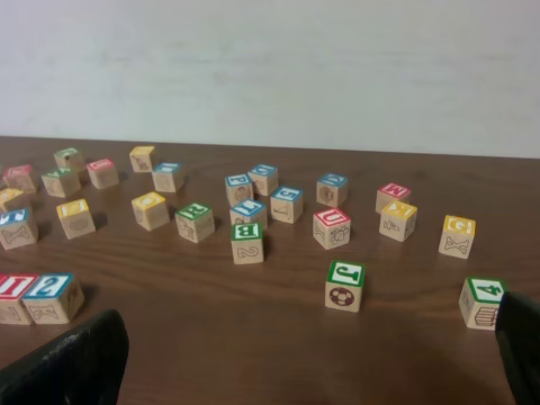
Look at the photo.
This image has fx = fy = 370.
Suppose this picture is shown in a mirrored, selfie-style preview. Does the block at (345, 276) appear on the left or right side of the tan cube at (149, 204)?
left

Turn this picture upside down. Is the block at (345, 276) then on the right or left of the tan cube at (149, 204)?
left

